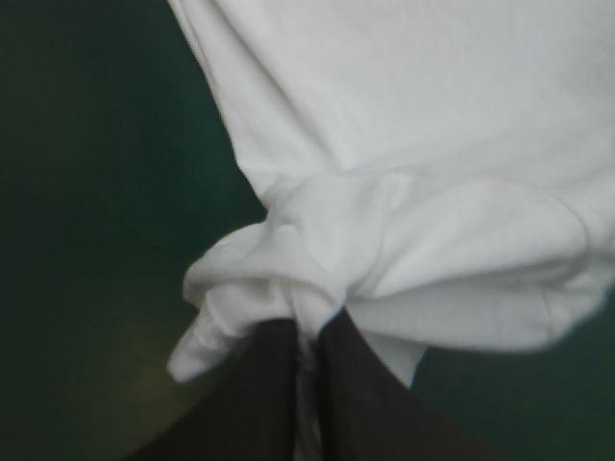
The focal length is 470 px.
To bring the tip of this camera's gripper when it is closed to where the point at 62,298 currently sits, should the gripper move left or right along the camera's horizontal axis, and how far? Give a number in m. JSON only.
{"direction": "left", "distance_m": 0.119}

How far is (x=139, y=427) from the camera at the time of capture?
0.228m

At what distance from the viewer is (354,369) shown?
8.3 cm

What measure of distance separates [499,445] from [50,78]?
0.905 ft

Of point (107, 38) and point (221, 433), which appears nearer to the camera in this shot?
point (221, 433)

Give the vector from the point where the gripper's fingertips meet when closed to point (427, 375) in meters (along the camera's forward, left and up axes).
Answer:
(0.099, -0.055, -0.046)

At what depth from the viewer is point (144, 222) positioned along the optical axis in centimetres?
23.4

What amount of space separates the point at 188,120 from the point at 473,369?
179mm

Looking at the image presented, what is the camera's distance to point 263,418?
0.068 metres

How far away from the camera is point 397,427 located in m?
0.065

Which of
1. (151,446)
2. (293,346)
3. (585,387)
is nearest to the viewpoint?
(151,446)

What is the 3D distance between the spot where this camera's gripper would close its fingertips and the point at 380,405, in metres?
0.050

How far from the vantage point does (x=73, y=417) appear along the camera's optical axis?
23.0 centimetres

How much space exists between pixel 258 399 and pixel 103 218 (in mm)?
188

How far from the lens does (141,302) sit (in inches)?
9.11

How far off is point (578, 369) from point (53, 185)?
261 mm

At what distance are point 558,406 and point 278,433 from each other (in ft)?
0.646

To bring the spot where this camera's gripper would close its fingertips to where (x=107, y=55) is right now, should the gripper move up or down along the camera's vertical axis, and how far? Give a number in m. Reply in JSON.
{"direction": "up", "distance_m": 0.108}

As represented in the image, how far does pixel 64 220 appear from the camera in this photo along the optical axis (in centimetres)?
23.7

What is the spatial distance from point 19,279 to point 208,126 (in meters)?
0.120

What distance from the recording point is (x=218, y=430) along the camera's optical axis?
65mm

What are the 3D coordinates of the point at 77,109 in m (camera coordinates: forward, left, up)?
(0.240, 0.113, 0.049)

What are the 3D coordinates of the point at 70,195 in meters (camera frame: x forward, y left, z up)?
(0.238, 0.116, 0.006)

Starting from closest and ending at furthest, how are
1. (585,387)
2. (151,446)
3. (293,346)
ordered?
(151,446) → (293,346) → (585,387)

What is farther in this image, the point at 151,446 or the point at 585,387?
the point at 585,387

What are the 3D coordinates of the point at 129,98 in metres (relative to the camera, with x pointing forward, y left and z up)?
(0.238, 0.087, 0.054)
